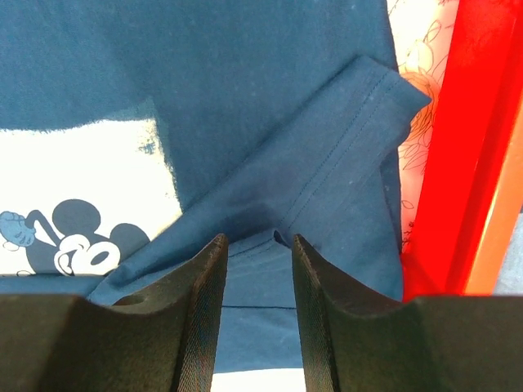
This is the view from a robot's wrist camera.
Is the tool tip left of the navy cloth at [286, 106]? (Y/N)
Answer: Y
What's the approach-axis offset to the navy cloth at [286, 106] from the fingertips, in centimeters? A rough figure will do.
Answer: 7 centimeters ahead.
